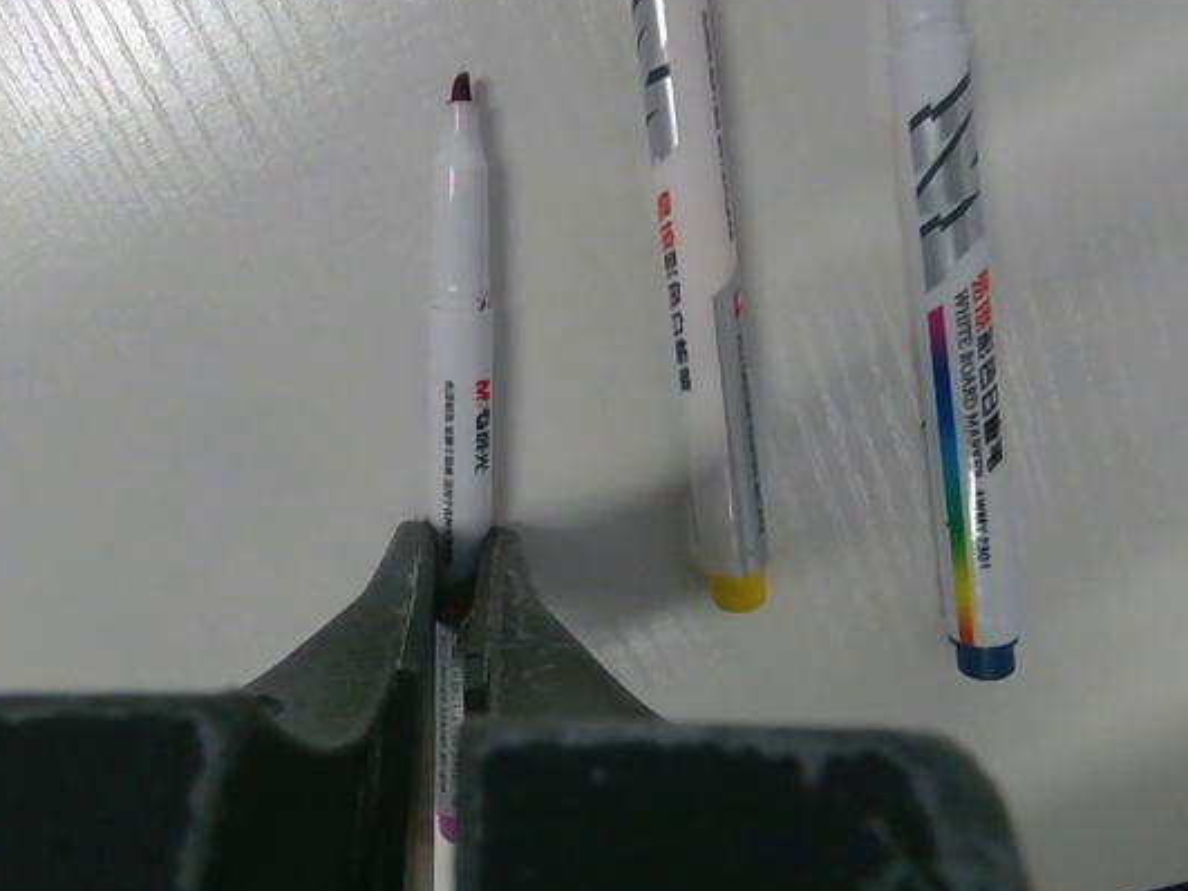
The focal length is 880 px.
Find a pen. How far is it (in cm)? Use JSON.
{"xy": [674, 59], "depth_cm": 11.8}
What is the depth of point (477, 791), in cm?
3.2
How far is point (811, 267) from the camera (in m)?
0.130
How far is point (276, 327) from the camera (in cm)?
13.9
